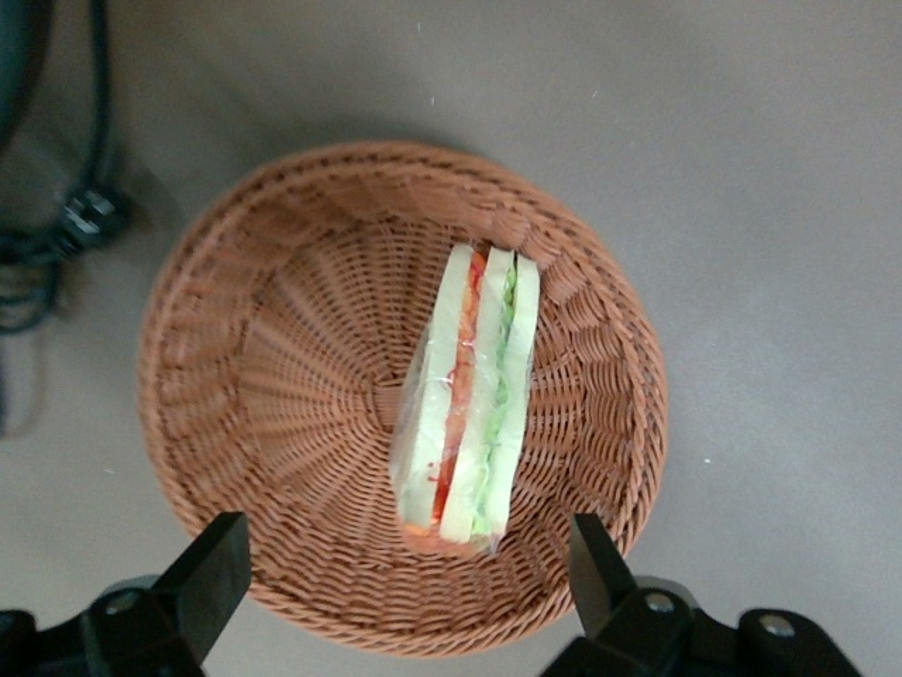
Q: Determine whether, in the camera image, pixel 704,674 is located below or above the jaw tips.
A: below
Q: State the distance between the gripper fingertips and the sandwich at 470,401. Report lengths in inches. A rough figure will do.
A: ~3 inches
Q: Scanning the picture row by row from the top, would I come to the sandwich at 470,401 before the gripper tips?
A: yes
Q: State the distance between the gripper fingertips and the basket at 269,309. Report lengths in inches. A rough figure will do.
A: ~8 inches
